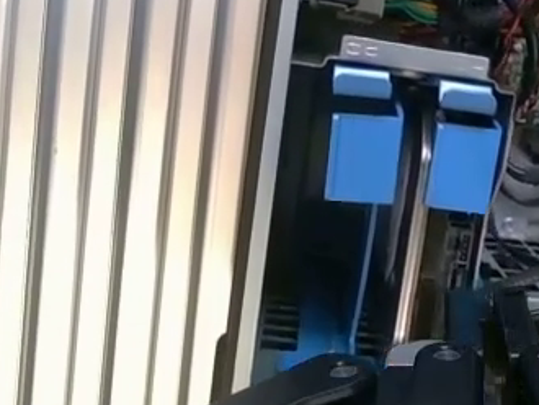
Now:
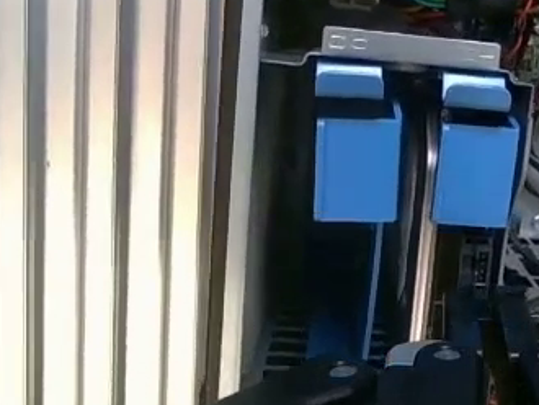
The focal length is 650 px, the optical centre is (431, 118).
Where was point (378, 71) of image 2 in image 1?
[386, 75]
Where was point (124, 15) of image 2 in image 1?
[138, 15]
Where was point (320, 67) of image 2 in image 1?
[338, 70]
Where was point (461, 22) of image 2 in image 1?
[448, 37]
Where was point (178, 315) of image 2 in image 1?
[171, 298]
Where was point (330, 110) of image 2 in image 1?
[344, 106]
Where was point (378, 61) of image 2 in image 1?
[386, 67]
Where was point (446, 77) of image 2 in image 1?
[442, 83]
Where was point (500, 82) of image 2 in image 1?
[488, 90]
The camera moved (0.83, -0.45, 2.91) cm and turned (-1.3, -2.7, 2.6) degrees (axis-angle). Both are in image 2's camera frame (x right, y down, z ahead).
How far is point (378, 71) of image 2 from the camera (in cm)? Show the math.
Same point in image 1: (386, 75)
Lens distortion: small
Without the rotation = (386, 75) rotated by (1.3, 2.7, -2.6) degrees = (414, 62)
Parallax in x = 414 − 378 = 36 px
Pixels from centre = 414 − 431 = -17 px
Depth = (focal length × move right − pixels from centre × move ahead) ÷ parallax = (650 × 0.83 − (-17) × 2.91) ÷ 36 = (539.5 − (-49.47)) ÷ 36 = 588.97 ÷ 36 = 16.4 cm
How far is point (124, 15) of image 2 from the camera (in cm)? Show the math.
Same point in image 1: (138, 15)
Lens distortion: small
Without the rotation = (138, 15) rotated by (1.3, 2.7, -2.6) degrees = (169, 15)
Parallax in x = 169 − 124 = 45 px
Pixels from centre = 169 − 431 = -262 px
Depth = (focal length × move right − pixels from centre × move ahead) ÷ parallax = (650 × 0.83 − (-262) × 2.91) ÷ 45 = (539.5 − (-762.42)) ÷ 45 = 1301.92 ÷ 45 = 28.9 cm
